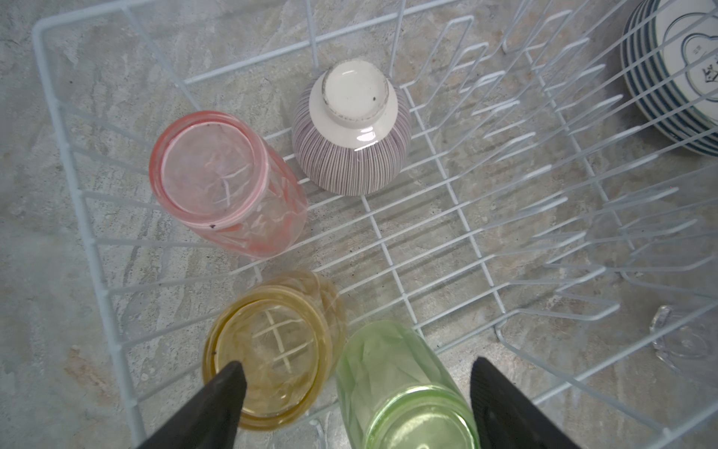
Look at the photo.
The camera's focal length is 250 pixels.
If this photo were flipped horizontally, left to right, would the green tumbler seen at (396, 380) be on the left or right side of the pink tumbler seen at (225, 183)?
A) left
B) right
A) left
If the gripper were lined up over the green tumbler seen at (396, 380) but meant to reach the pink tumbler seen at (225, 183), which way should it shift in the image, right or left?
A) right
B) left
B) left
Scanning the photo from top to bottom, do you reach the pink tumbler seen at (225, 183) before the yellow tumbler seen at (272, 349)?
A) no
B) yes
B) yes
